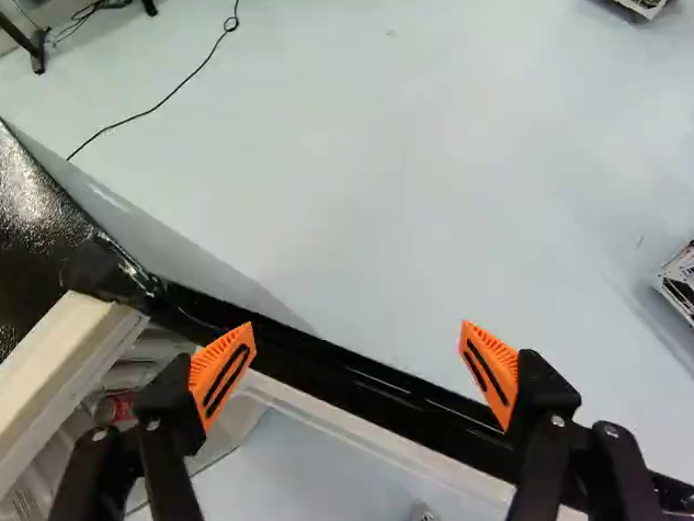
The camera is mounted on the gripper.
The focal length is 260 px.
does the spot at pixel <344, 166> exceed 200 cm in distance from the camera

No

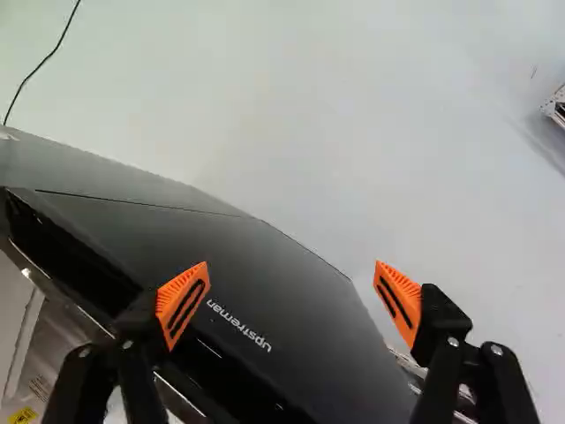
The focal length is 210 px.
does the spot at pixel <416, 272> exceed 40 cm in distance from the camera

Yes

